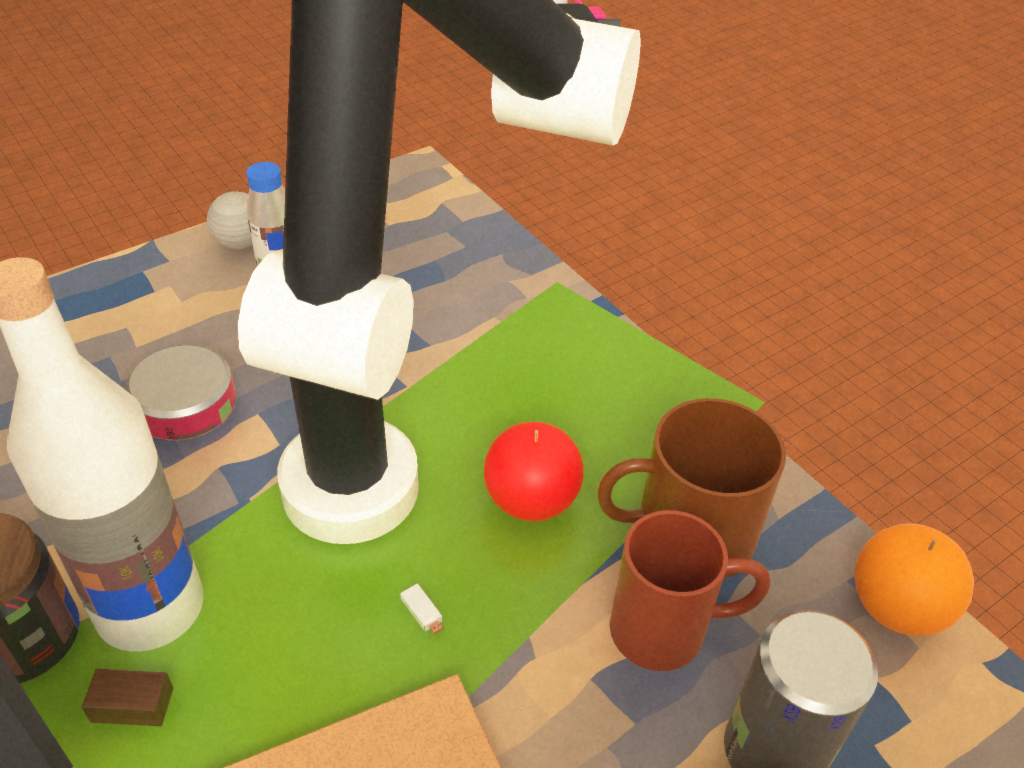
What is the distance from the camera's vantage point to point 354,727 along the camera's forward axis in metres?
0.63

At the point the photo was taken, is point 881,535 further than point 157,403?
No

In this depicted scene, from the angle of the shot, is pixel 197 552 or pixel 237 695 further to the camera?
pixel 197 552

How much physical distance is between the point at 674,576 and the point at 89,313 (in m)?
0.59

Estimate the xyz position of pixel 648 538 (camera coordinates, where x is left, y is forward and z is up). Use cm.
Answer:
(-9.4, 68.3, -10.6)

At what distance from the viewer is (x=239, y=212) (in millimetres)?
963

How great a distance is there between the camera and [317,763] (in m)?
0.61

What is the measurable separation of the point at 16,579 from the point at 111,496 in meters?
0.10

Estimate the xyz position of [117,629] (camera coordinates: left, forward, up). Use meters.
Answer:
(0.264, 0.667, -0.164)

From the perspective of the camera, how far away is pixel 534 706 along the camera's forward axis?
26.28 inches

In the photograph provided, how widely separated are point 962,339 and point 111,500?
2.00 metres

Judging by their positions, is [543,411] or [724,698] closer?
[724,698]

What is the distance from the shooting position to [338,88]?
566 millimetres

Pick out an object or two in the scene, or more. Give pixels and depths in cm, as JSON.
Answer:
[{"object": "can", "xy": [183, 391], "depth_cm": 81.4}, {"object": "mug", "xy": [675, 565], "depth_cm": 70.6}]

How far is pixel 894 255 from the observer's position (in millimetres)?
2368

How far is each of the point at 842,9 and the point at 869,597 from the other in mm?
3075

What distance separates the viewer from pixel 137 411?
0.58 meters

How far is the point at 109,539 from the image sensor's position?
598mm
